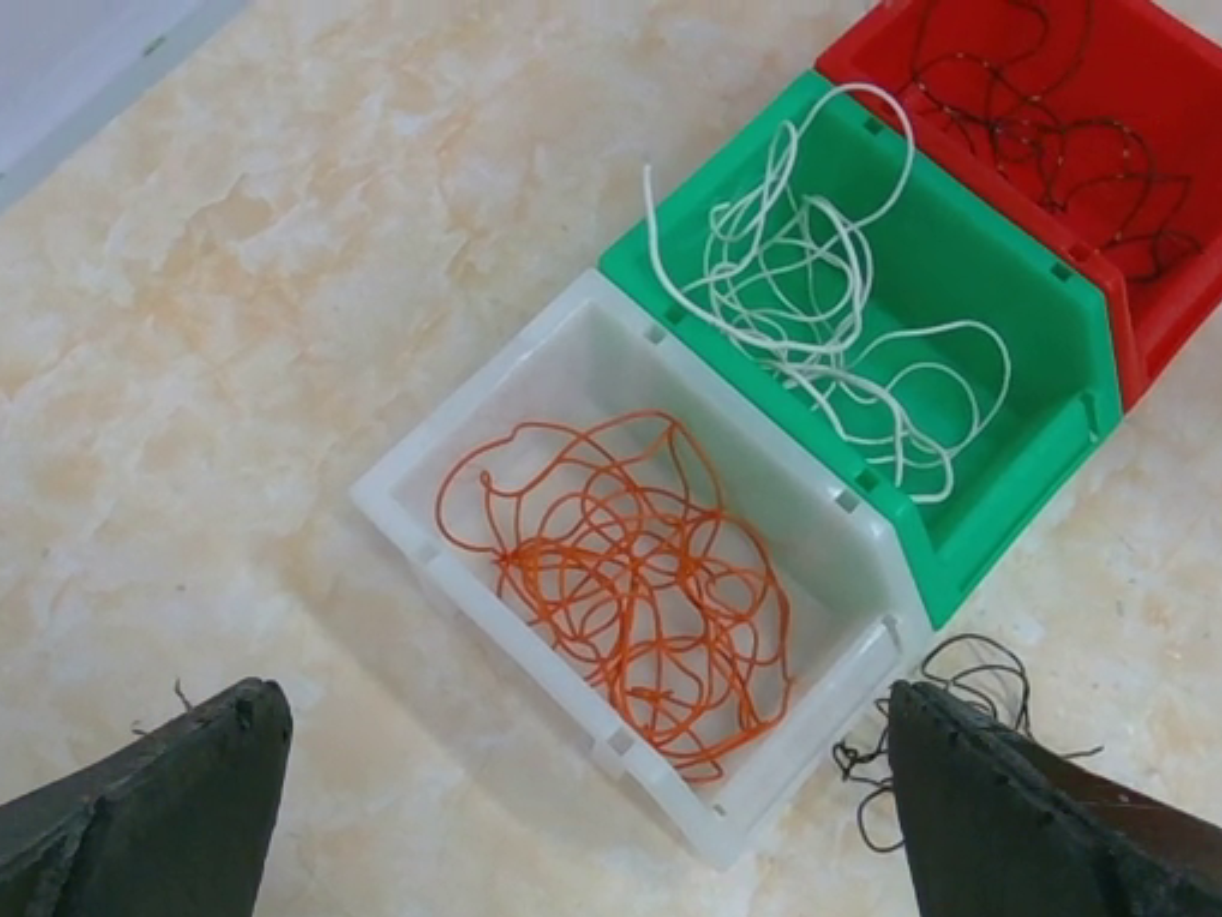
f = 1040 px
**Question:** Before I do anything, I need to know how wide the white translucent bin seen at (x=591, y=366) is. Answer in millimetres. Digits only.
**Answer:** 119

**Question:** What is the length of the white translucent bin seen at (x=591, y=366) at its widest or tallest, whichever is longer, in millimetres? Digits only.
**Answer:** 181

**Question:** From the green plastic bin seen at (x=966, y=270), how far is the red bin seen at (x=1093, y=118), in millimetres? Digits only.
**Answer:** 123

